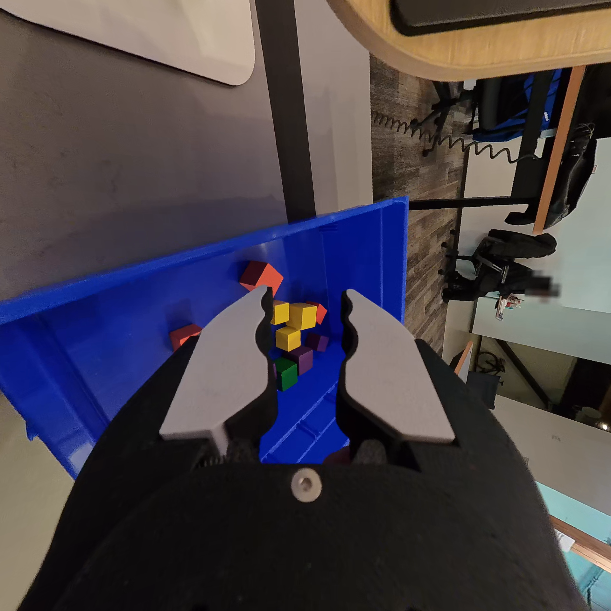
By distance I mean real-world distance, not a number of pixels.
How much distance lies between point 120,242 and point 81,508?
0.163 metres

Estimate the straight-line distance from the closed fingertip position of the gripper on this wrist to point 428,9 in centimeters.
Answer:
10.9

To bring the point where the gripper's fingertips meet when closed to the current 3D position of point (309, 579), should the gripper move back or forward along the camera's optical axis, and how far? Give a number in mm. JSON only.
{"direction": "back", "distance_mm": 105}

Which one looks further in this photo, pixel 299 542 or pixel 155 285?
pixel 155 285

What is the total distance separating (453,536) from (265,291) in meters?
0.099

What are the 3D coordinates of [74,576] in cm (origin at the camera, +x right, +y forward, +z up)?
(-3.8, 4.2, -4.4)

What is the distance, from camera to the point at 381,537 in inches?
1.72

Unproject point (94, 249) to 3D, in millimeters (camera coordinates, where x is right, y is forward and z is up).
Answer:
(-130, 158, 35)

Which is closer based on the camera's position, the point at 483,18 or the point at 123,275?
the point at 483,18

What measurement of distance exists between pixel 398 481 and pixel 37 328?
183 mm

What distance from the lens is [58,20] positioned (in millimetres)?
128

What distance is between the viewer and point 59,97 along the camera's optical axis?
0.446 ft

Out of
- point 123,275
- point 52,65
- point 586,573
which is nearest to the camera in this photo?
point 123,275

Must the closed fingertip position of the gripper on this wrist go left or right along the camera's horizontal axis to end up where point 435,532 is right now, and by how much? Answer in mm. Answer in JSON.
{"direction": "right", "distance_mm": 22}

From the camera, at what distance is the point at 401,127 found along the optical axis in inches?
81.41

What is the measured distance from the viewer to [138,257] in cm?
17.7

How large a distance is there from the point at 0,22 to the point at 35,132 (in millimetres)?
43

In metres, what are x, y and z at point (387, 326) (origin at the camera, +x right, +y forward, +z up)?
(0.032, 0.099, -0.008)

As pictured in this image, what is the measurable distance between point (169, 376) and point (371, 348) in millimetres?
65

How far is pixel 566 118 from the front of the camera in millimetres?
931

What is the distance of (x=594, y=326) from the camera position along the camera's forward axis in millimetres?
4741

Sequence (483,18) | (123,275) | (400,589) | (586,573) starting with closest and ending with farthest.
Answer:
(400,589) → (483,18) → (123,275) → (586,573)

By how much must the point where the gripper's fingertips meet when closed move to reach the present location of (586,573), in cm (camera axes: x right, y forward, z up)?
(475.0, 419.6, -455.3)

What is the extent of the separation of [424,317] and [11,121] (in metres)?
3.925

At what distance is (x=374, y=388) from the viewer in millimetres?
75

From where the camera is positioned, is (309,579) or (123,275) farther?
(123,275)

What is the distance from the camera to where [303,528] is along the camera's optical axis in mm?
45
